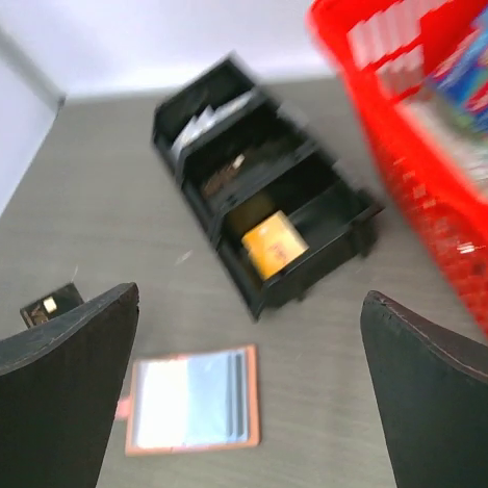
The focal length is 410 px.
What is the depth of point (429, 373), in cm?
9.2
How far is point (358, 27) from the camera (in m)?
0.344
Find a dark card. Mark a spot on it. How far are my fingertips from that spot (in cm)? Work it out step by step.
Where the fingertips would meet: at (246, 298), depth ≈ 14.9 cm
Dark card: at (63, 299), depth ≈ 58.6 cm
Forward = object depth - fingertip depth = 58.6 - 14.9 = 43.7 cm
Right of the fingertips ≈ -27.2 cm
Down from the fingertips ≈ 5.4 cm
Total distance = sqrt(forward^2 + right^2 + down^2) = sqrt(43.7^2 + (-27.2)^2 + 5.4^2) = 51.8 cm
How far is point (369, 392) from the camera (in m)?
0.401
